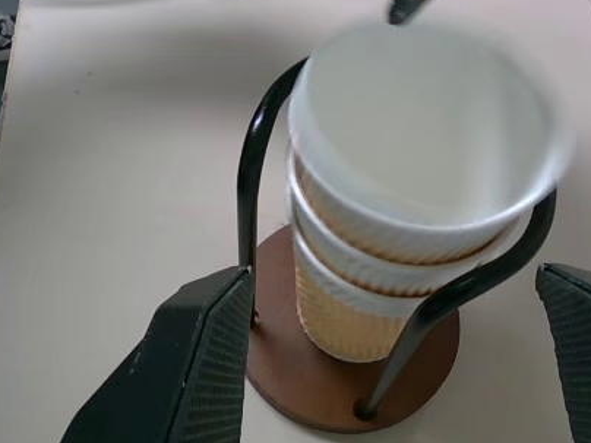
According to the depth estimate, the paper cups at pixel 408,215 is 5 inches from the camera.
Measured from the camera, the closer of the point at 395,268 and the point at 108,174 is the point at 395,268.
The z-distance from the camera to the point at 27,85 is 13 inches.
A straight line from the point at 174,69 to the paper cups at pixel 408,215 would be 10 inches long.
